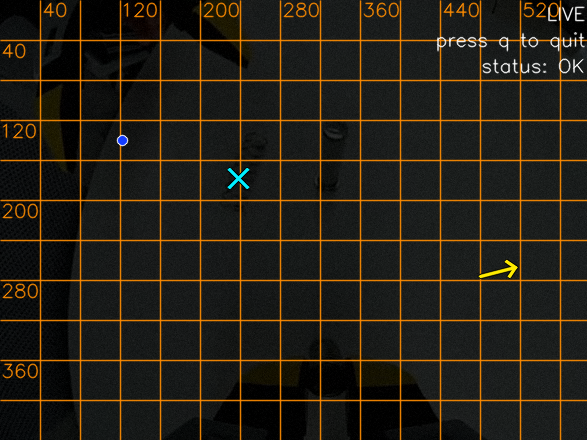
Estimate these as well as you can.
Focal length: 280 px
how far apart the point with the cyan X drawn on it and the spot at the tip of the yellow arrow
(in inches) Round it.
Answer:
8 in
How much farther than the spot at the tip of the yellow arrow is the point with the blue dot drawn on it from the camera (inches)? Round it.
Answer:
2 in
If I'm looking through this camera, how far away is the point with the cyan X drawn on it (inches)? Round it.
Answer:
7 in
